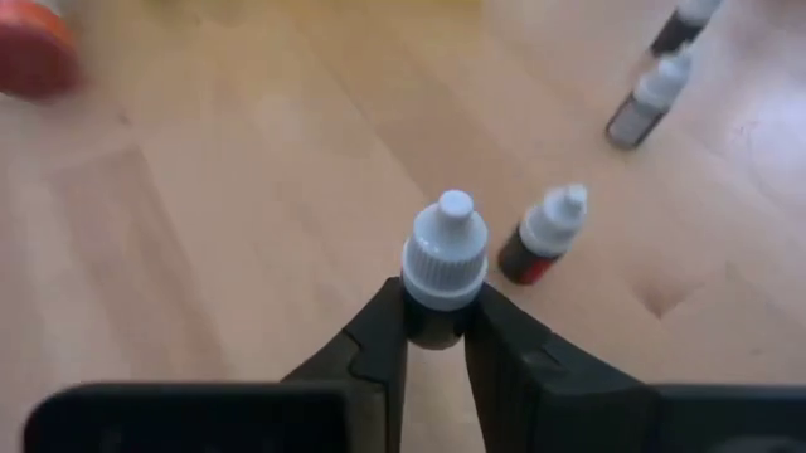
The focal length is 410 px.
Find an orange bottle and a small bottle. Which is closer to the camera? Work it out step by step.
Orange bottle: at (38, 45), depth: about 16.0 cm
Small bottle: at (538, 244), depth: about 12.6 cm
Comparison: 12.6 < 16.0
Closer to the camera: small bottle
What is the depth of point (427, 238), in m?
0.083
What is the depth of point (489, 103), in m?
0.201
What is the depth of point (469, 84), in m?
0.207
